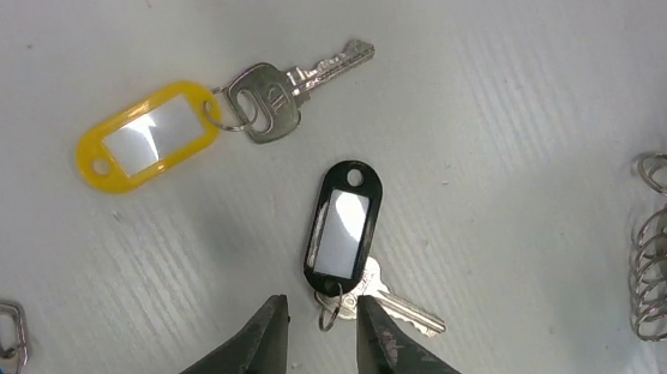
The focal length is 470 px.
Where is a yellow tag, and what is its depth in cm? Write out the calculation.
Location: (164, 128)
Endpoints: (82, 176), (215, 100)
Span in pixels = √((215 − 82)² + (176 − 100)²) = 153 px
Physical span ≈ 4.9 cm
Depth = focal length × physical span / span in pixels = 470 × 4.9 / 153 = 15.1 cm
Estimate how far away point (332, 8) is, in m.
0.157
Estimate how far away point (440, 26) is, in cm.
16.4
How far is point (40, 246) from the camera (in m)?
0.151
